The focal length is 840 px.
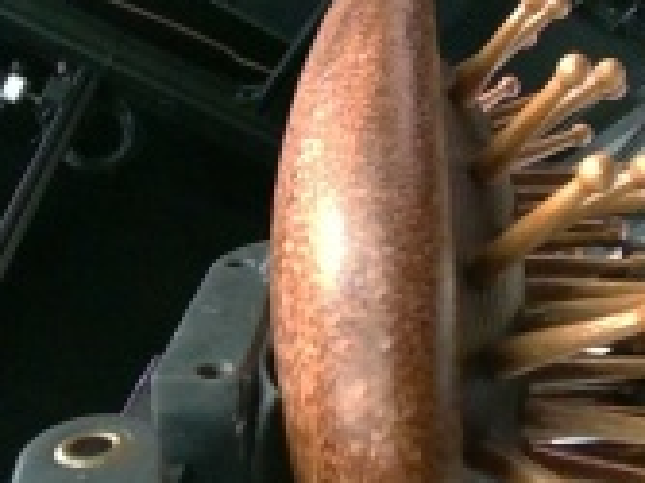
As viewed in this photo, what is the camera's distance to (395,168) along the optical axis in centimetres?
7.1

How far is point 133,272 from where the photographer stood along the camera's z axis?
148.1cm

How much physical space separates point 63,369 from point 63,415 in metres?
0.074

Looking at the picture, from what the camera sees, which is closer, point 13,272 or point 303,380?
point 303,380

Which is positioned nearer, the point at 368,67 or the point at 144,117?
the point at 368,67

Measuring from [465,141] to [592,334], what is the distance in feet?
0.082

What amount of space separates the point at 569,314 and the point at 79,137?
148.2cm

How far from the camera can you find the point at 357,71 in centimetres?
7.7

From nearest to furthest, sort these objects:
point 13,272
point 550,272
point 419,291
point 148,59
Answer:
point 419,291
point 550,272
point 13,272
point 148,59

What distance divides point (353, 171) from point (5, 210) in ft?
4.669

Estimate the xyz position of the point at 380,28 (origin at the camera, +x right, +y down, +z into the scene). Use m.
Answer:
(0.006, -0.020, 0.081)

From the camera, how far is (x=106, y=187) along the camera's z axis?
1511mm

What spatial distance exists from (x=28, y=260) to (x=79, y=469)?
140.1 centimetres

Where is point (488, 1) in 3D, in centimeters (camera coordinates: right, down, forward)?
(31.2, -44.7, 155.4)

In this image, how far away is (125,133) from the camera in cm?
153.8

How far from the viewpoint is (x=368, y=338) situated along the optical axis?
0.067 metres

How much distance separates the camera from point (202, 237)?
1.567 m

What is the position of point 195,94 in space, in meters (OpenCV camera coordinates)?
(-0.221, -0.258, 1.505)

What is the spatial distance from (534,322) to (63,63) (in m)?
1.492

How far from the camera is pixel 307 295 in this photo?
7.0 centimetres

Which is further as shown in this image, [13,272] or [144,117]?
[144,117]

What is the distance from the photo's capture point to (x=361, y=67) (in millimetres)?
78

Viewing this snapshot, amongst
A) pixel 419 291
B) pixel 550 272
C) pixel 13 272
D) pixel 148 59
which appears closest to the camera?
pixel 419 291
